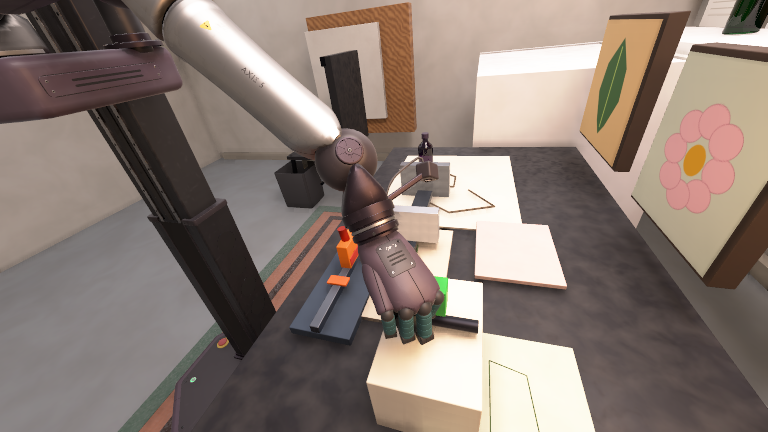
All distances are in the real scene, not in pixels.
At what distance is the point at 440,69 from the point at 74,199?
3.634m

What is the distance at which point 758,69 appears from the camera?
1.291 ft

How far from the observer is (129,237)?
2510 mm

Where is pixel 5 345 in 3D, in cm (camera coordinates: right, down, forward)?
(-215.8, 73.8, 163.1)

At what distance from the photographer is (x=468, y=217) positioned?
0.839m

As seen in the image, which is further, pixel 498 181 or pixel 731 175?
pixel 498 181

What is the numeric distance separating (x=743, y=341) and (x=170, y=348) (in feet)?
8.776

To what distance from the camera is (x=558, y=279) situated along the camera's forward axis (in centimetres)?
59.7

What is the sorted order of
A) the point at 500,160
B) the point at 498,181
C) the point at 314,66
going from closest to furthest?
1. the point at 498,181
2. the point at 500,160
3. the point at 314,66

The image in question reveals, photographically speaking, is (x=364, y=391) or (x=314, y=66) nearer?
(x=364, y=391)

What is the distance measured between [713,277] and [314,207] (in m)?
2.461

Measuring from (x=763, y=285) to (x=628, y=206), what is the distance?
0.911 meters

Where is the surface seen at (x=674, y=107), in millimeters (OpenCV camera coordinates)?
(565, -211, 557)

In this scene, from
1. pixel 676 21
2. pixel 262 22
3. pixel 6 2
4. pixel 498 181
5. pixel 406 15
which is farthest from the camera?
pixel 262 22

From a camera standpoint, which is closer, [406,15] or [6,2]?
[6,2]

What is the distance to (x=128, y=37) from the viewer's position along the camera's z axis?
1.621 feet

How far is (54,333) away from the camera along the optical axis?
166.9 centimetres

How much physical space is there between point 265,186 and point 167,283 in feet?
4.707

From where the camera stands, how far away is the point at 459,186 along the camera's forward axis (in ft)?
3.297

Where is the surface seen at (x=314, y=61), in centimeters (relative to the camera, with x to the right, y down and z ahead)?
(-62.6, -139.2, 257.9)

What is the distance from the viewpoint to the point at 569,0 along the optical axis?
88.29 inches

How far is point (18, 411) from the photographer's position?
1299 mm

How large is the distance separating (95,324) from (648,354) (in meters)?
2.502
